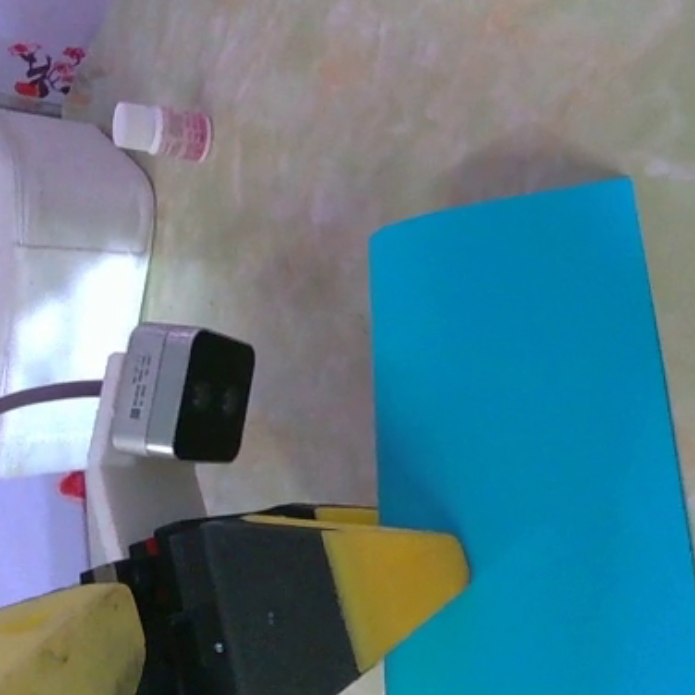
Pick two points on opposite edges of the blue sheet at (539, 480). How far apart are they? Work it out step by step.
Real span: about 8.8 cm
Edges: (379, 487), (680, 475)
Apparent span = sqrt((680 - 379)^2 + (487 - 475)^2) = 301 px
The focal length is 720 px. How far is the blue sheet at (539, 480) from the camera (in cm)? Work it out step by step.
Distance from the camera = focal length * real span / apparent span = 720 * 8.8 / 301 = 21.0 cm
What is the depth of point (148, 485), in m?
0.224
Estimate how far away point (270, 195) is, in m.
0.377
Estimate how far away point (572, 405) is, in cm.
20.0
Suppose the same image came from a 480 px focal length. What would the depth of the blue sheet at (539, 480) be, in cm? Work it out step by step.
Distance from the camera = focal length * real span / apparent span = 480 * 8.8 / 301 = 14.0 cm
